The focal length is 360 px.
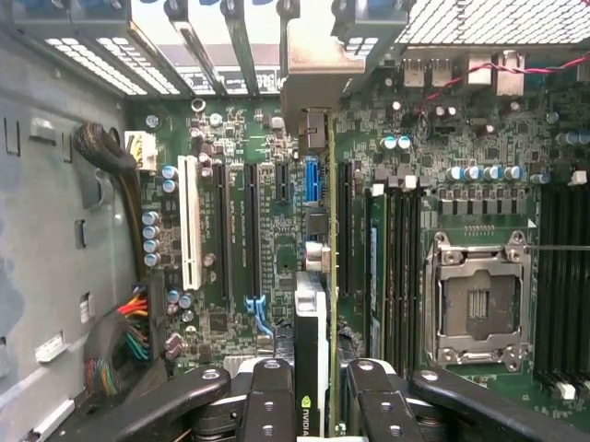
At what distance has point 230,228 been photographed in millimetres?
244

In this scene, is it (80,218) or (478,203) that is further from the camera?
(478,203)

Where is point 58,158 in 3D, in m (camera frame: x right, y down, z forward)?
(-0.110, -0.031, 0.167)

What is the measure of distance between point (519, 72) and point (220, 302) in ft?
0.778

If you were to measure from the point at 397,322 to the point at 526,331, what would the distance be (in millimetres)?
96

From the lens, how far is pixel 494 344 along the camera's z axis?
254 mm

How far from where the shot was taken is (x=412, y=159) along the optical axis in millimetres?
246

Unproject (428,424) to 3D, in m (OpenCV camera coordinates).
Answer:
(0.035, 0.052, 0.093)

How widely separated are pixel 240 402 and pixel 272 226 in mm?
159

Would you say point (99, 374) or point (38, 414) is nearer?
point (38, 414)

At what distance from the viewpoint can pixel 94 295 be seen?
0.643 feet

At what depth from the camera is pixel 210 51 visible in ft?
0.541

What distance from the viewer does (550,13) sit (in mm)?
171

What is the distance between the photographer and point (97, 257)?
0.200 metres

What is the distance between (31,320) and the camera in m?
0.147

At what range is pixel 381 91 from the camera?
0.790 feet

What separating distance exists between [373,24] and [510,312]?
0.724 ft

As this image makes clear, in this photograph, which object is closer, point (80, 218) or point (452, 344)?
point (80, 218)

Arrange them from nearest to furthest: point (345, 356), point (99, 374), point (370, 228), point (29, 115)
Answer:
point (345, 356), point (29, 115), point (99, 374), point (370, 228)

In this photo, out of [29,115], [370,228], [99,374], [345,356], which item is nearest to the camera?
[345,356]

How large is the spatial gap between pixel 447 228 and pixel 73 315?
23.1 cm

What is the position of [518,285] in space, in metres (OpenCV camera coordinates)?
(0.158, 0.043, 0.254)

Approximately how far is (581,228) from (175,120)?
0.288m
